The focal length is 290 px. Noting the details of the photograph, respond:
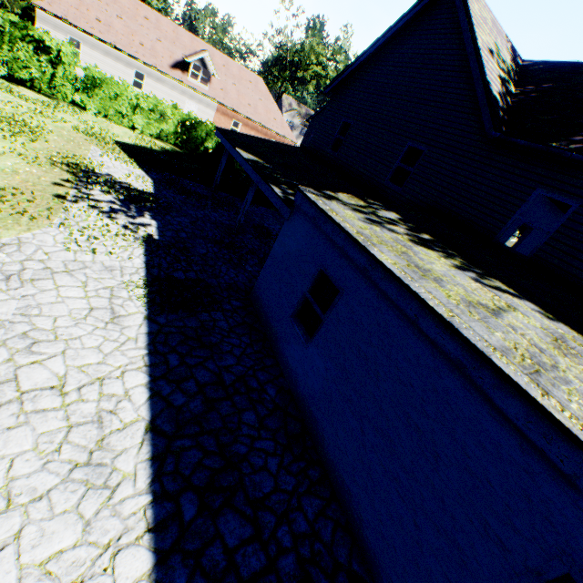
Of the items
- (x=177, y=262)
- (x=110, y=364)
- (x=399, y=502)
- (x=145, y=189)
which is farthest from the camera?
(x=145, y=189)

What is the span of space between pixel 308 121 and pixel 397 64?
38.8 metres

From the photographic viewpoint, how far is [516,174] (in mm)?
7852

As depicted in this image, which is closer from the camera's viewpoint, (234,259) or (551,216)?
(234,259)

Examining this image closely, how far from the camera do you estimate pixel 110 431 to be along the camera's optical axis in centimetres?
413

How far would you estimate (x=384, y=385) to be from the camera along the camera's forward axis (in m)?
4.44

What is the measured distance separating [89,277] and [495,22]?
54.8 feet

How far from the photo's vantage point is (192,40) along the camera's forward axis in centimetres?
3106

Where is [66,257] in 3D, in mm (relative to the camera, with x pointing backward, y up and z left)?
(-6578, 771, 5088)

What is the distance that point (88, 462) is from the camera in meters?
3.73

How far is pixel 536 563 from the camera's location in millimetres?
2777

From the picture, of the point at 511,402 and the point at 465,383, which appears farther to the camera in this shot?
the point at 465,383

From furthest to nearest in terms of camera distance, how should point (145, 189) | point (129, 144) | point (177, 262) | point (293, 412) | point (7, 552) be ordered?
point (129, 144), point (145, 189), point (177, 262), point (293, 412), point (7, 552)

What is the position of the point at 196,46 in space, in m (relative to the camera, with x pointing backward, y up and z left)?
(-31.14, 26.13, 10.17)

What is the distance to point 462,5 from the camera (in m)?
9.52

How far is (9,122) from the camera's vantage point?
10953 mm

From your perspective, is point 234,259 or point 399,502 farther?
point 234,259

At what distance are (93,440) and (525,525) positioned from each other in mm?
5114

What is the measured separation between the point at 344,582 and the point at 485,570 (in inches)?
73.2

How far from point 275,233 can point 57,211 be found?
8879 mm

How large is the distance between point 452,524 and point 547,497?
3.72ft

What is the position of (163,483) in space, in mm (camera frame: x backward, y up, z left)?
(-3914, -2575, 1719)

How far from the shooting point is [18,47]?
14398 millimetres
